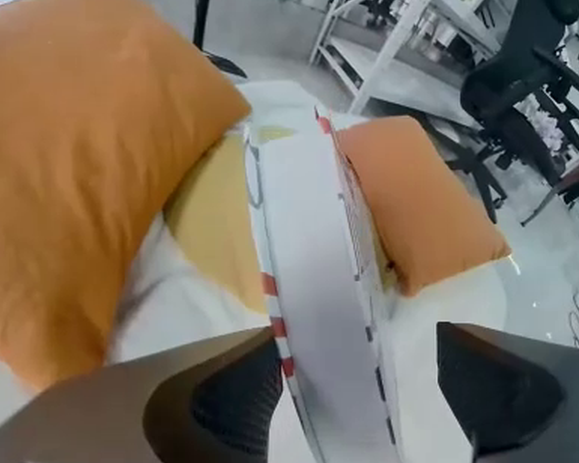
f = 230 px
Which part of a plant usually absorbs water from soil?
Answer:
The roots
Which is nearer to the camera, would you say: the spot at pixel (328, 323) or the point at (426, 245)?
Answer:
spot at pixel (328, 323)
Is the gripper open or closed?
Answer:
It is open
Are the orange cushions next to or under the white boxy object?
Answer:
Next
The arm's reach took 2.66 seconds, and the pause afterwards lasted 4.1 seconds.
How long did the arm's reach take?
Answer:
The arm's reach took 2.66 seconds.
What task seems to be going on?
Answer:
Picking up or placing an object
